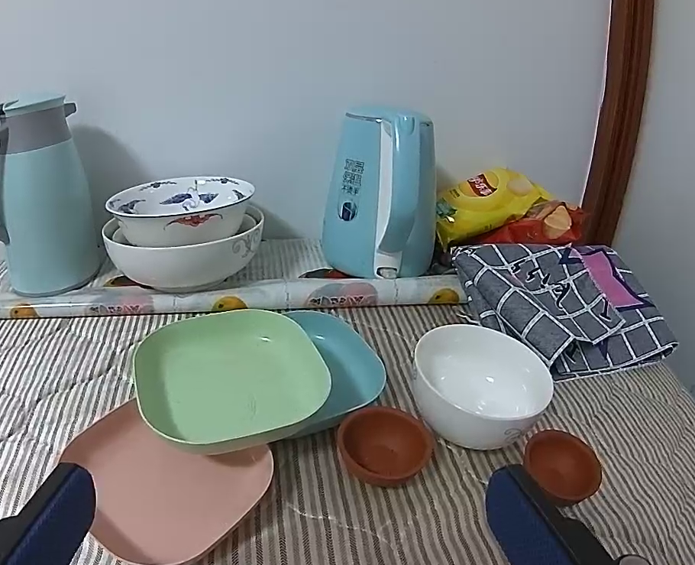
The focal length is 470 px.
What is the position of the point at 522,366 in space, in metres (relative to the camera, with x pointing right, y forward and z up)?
(0.157, 0.395, -0.071)

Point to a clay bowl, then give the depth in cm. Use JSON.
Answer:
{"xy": [386, 445], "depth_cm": 35.2}

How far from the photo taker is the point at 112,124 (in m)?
0.55

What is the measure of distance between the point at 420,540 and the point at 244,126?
1.755 feet

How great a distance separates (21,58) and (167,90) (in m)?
0.22

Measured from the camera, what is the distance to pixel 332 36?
1.879 feet

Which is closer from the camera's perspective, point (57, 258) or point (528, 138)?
point (57, 258)

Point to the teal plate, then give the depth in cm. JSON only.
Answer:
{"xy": [346, 361], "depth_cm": 43.5}

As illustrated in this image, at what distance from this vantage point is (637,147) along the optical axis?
67.0cm

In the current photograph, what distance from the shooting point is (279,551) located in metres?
0.27

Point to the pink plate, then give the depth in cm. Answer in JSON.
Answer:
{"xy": [170, 491], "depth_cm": 29.4}

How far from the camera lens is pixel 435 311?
0.54 m

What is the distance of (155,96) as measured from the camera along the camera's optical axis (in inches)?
21.78

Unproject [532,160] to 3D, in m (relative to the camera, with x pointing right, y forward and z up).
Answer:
(0.309, 0.722, 0.205)

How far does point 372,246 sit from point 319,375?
0.786 ft

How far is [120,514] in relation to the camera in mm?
270

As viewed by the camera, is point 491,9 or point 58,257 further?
point 491,9

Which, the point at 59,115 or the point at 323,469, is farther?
the point at 59,115

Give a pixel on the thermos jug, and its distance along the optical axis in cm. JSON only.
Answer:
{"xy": [40, 200], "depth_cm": 44.8}

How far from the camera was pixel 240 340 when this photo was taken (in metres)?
0.39

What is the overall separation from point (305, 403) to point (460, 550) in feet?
0.51

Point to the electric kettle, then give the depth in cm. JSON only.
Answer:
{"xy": [380, 193], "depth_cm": 52.2}

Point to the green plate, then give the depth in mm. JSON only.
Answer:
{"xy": [231, 376], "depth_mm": 363}
